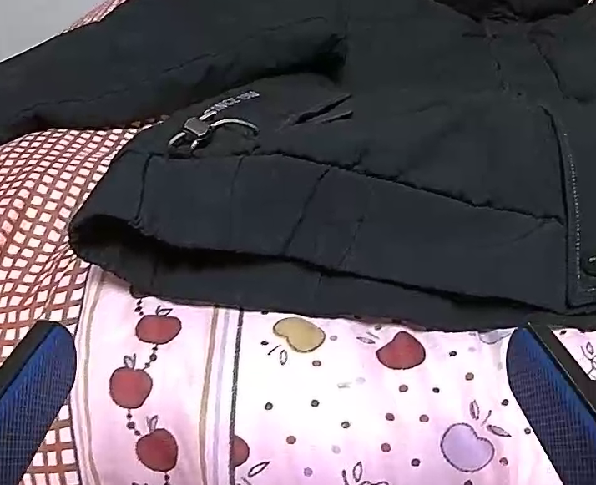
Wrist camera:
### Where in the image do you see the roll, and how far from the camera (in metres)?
I'd need a view that shows the roll, and this one doesn't.

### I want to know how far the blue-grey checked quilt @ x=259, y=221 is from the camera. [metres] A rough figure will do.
The camera can't see the blue-grey checked quilt from here.

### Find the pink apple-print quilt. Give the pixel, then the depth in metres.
x=343, y=475, 0.16 metres

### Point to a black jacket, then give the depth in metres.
x=468, y=133, 0.21 metres

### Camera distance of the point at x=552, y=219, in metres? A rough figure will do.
The camera is 0.20 metres from the point at x=552, y=219.

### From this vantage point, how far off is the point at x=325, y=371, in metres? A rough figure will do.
0.18 metres, roughly.

